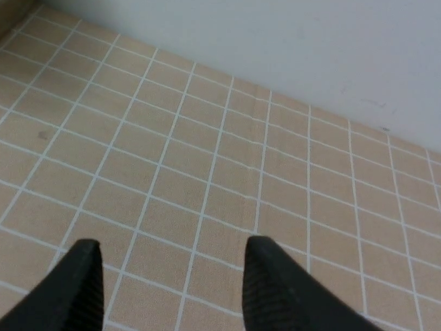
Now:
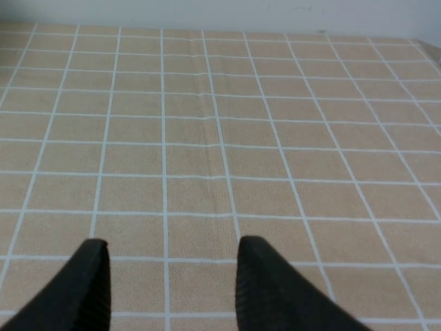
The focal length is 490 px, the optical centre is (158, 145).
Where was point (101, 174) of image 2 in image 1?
[137, 230]
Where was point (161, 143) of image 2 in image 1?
[199, 213]
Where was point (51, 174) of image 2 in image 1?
[93, 216]
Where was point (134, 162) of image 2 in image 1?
[170, 226]
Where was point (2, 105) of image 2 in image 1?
[67, 122]
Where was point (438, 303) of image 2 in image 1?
out of view
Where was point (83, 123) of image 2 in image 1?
[134, 167]
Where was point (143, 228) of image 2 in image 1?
[161, 304]
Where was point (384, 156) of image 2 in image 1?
[400, 295]
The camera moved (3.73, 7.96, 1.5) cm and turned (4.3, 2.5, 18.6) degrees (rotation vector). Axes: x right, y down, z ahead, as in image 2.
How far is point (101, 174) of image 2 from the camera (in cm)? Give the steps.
Match in image 1: (137, 230)
Lens distortion: small
Corrected for the turn = (137, 230) rotated by (-4.3, -2.5, -18.6) degrees = (150, 274)
Disparity in y = 274 - 174 = 100 px
Pixels from centre = 274 - 145 = 129 px
Depth = (focal length * move down - pixels from centre * move ahead) / disparity = (490 * 7.96 - 129 * 1.5) / 100 = (3900.4 - 193.5) / 100 = 3706.9 / 100 = 37.1 cm
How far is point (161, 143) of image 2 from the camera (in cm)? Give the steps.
Match in image 1: (199, 213)
Lens distortion: small
Corrected for the turn = (199, 213) rotated by (-4.3, -2.5, -18.6) degrees = (204, 237)
Disparity in y = 237 - 143 = 94 px
Pixels from centre = 237 - 145 = 92 px
Depth = (focal length * move down - pixels from centre * move ahead) / disparity = (490 * 7.96 - 92 * 1.5) / 94 = (3900.4 - 138) / 94 = 3762.4 / 94 = 40.0 cm
